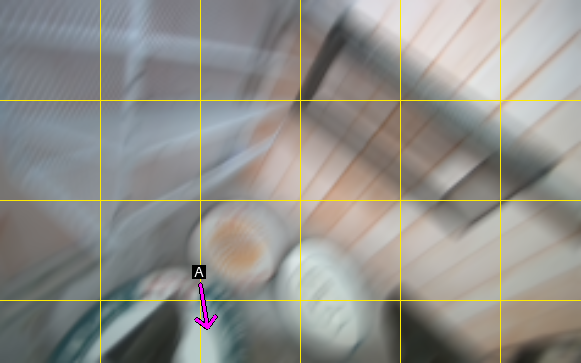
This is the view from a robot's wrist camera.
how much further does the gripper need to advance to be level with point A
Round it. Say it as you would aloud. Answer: Four inches.
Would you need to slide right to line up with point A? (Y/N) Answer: N.
